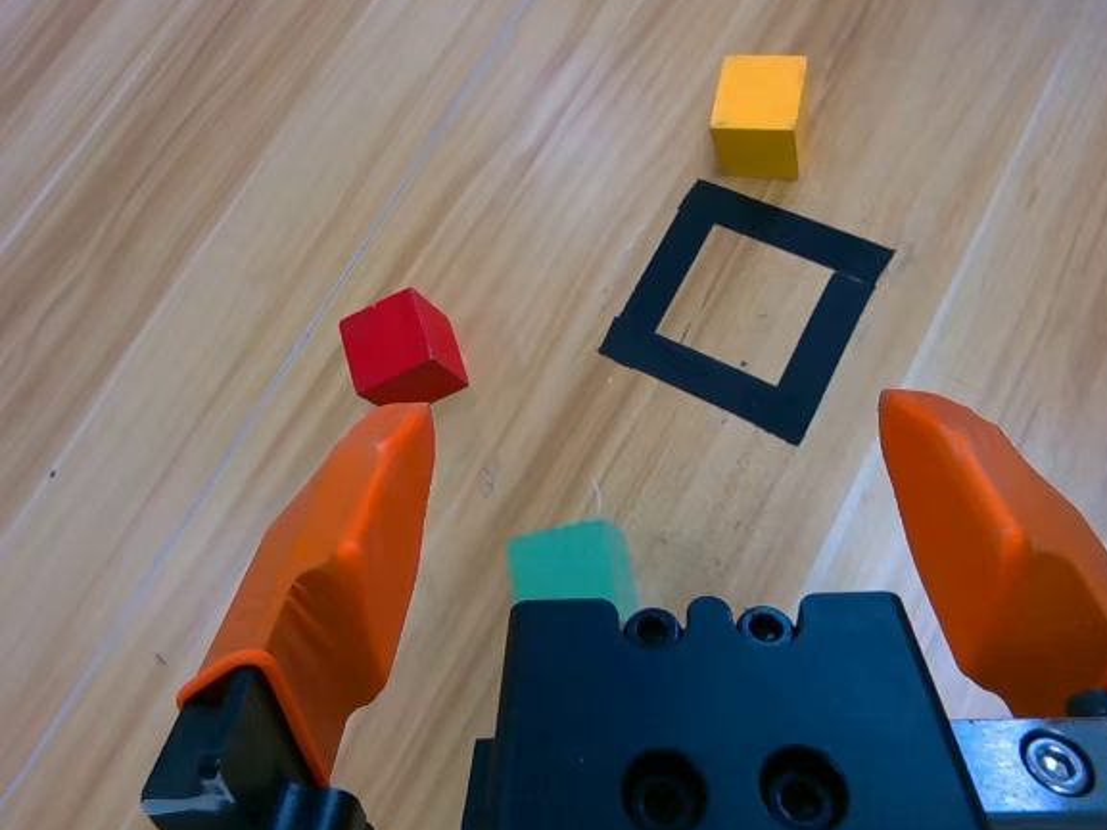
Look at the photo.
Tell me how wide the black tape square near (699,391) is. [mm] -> 100 mm.
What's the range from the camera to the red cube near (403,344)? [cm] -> 34.0 cm.
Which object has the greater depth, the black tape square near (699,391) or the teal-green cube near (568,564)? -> The black tape square.
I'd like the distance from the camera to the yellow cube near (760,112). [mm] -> 335 mm.
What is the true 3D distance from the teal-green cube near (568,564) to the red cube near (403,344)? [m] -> 0.127 m.
